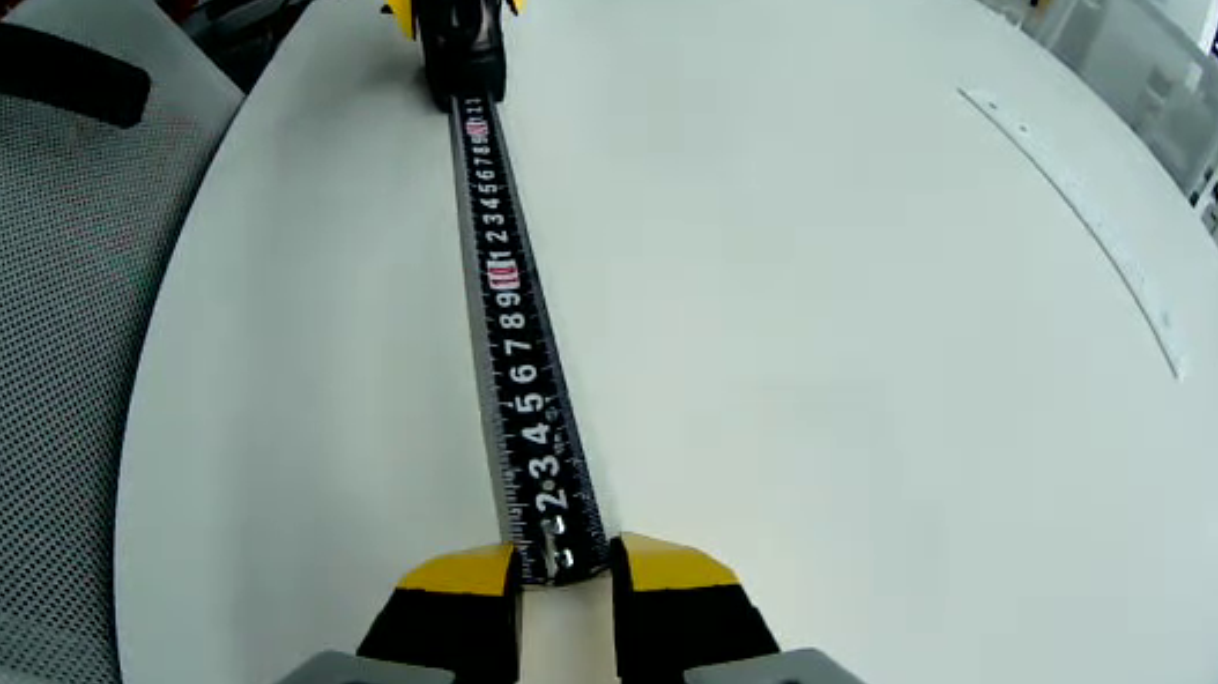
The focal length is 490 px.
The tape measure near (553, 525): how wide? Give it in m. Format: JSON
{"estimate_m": 0.024}
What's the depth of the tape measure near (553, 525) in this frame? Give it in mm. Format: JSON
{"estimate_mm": 116}
